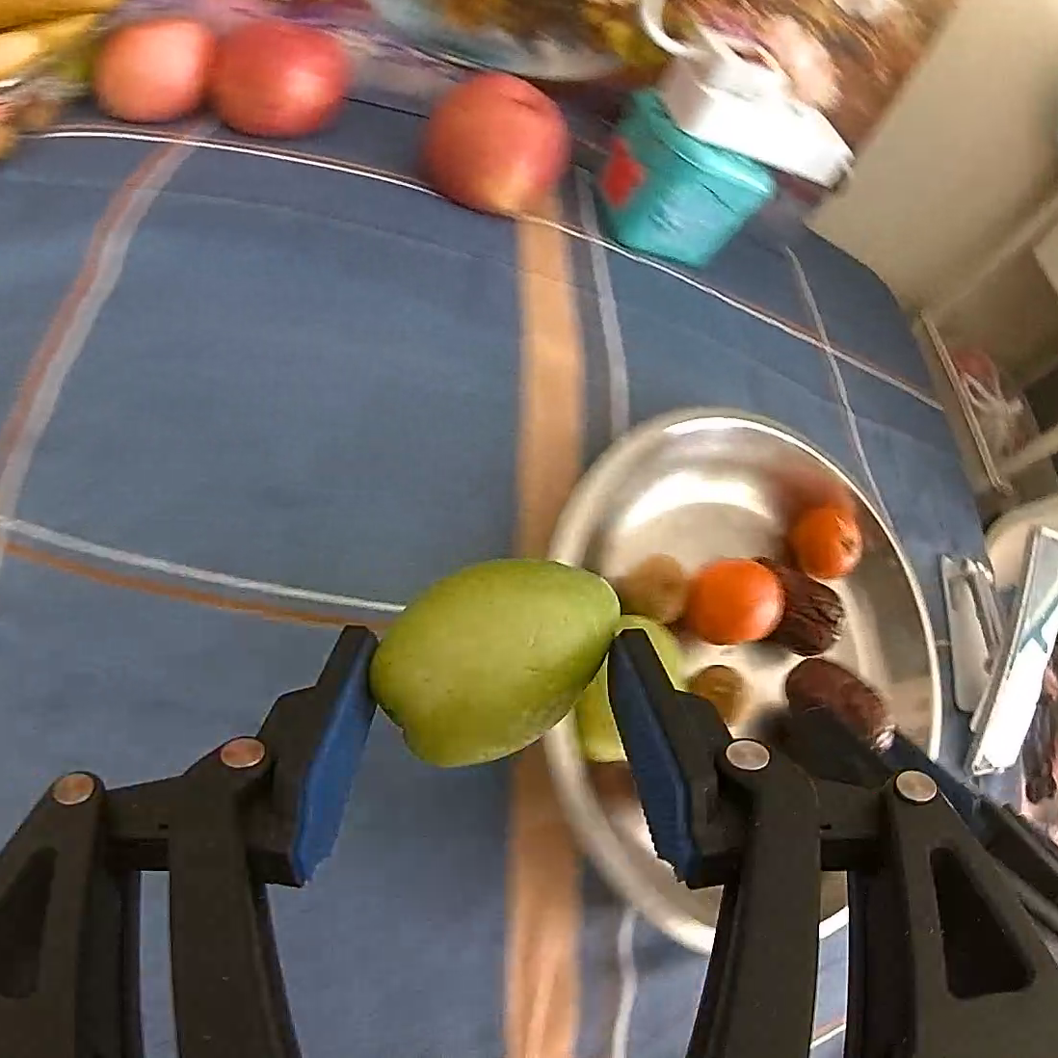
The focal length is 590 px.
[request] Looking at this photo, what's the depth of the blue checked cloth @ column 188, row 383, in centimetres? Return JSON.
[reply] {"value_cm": 20.0}
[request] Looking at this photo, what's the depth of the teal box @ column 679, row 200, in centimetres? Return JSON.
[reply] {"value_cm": 29.3}
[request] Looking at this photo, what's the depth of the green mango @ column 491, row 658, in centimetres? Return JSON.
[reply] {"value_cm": 9.8}
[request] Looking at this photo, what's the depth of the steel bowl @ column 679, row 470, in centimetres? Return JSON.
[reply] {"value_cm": 24.5}
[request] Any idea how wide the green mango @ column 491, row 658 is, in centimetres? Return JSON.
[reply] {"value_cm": 3.5}
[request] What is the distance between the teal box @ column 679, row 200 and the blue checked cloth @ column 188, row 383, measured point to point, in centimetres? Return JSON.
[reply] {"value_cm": 26.8}
